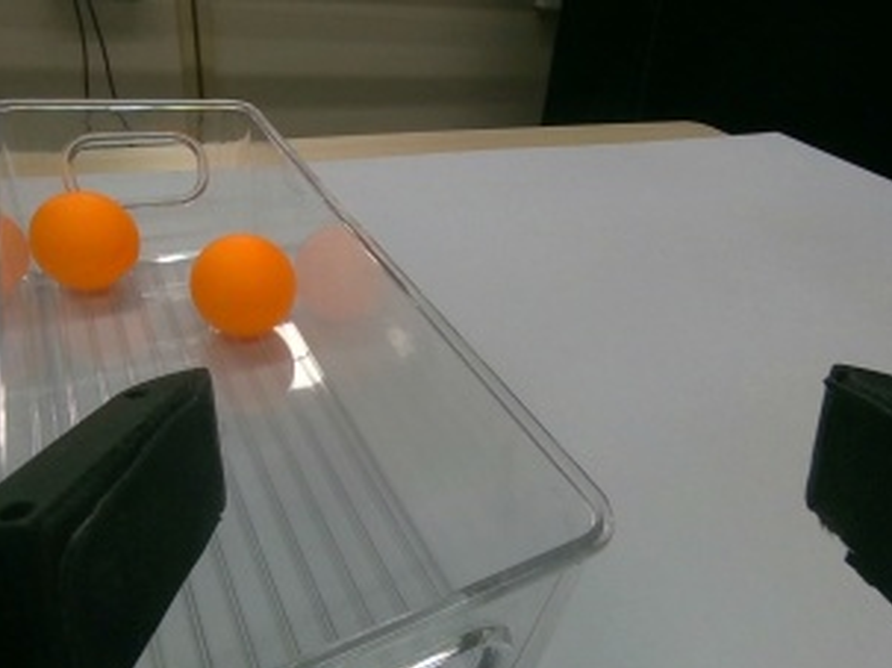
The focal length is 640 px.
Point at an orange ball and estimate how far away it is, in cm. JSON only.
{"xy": [239, 272], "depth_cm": 23.5}
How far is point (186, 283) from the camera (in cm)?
29.2
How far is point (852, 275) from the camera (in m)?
0.407
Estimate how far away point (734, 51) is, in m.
1.250
